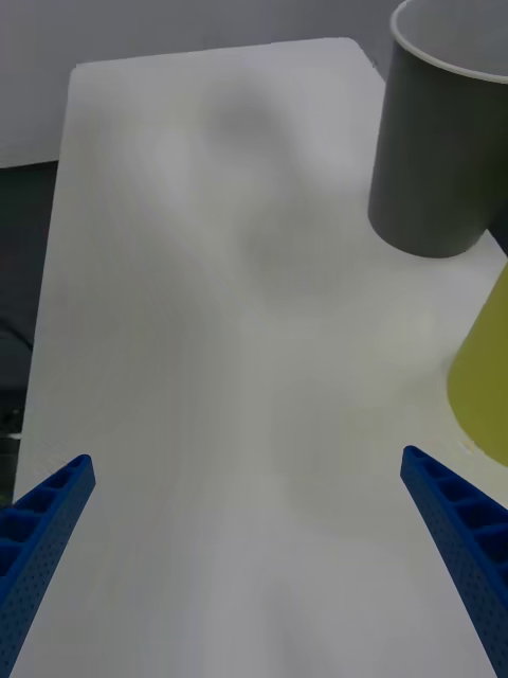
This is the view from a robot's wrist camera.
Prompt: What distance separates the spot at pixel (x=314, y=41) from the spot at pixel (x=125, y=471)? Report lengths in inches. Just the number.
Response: 37.4

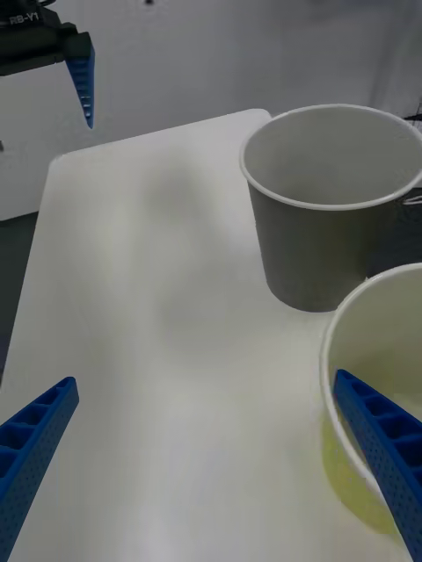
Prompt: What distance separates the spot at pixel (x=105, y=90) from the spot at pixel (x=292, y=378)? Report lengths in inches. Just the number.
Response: 63.9

